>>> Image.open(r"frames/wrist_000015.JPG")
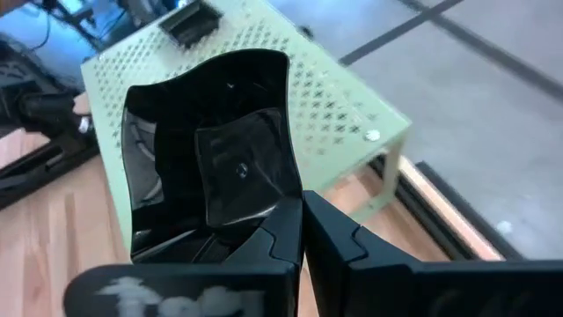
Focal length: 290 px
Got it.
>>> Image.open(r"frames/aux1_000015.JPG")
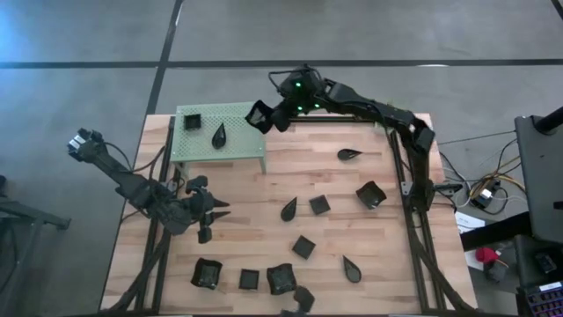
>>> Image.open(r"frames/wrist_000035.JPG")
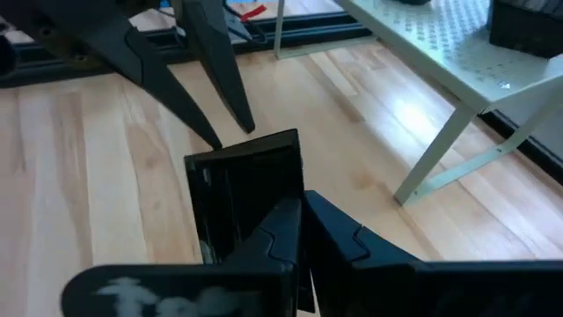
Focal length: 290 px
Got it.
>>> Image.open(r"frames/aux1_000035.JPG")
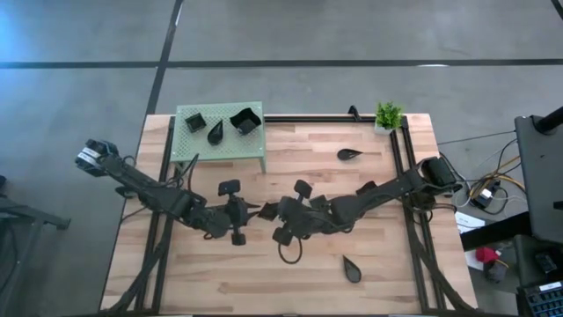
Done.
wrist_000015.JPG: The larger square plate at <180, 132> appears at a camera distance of 15.0 cm.
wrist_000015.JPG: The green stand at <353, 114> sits 22.6 cm from the camera.
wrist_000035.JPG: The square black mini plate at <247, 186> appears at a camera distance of 11.8 cm.
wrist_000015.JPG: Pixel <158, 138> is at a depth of 14.8 cm.
